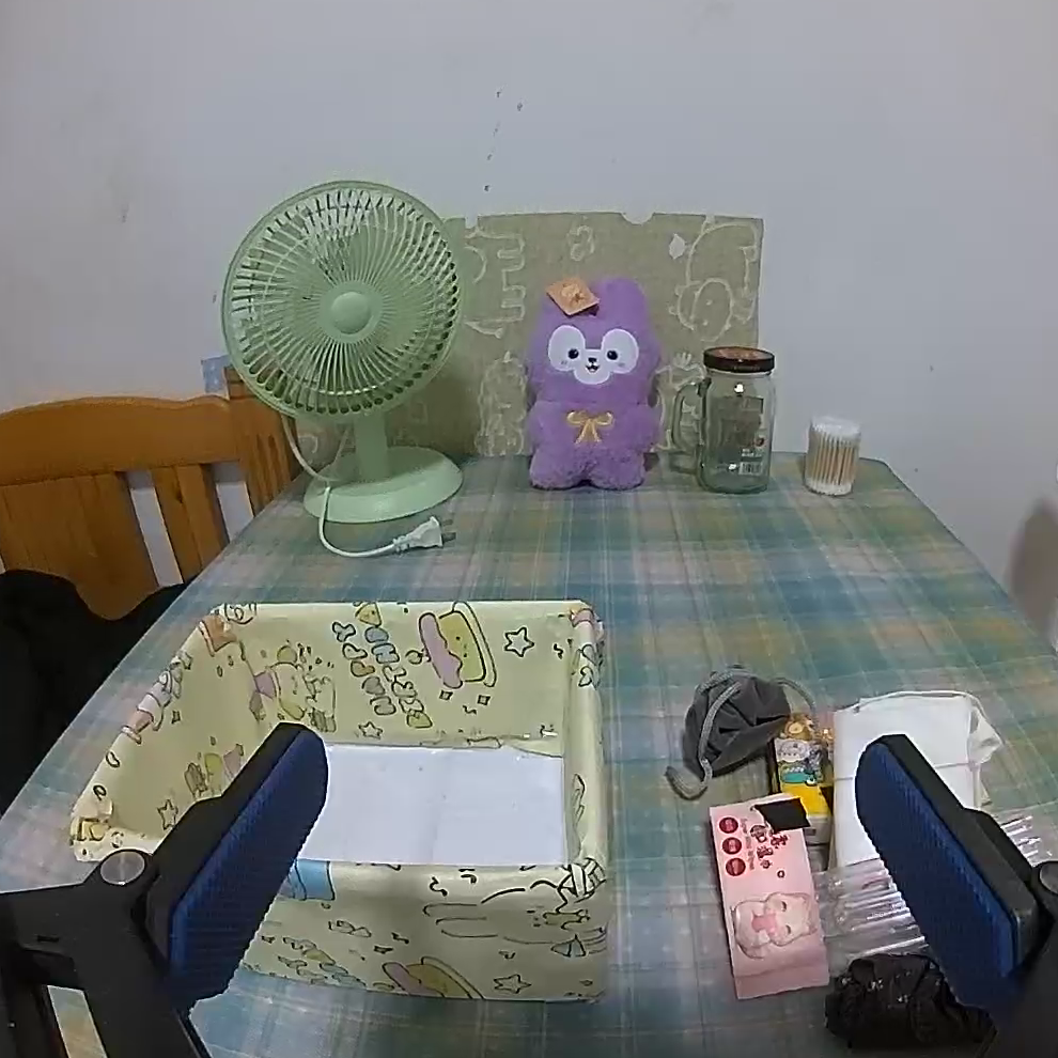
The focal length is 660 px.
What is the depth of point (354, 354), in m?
0.52
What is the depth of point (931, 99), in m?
0.57
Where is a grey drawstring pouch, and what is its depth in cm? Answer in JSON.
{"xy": [737, 711], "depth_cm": 32.0}
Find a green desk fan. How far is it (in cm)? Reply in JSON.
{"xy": [345, 281], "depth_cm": 48.6}
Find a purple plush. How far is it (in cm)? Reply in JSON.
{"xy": [594, 426], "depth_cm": 64.9}
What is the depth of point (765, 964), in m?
0.22
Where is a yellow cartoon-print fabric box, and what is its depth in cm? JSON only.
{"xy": [470, 677], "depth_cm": 31.4}
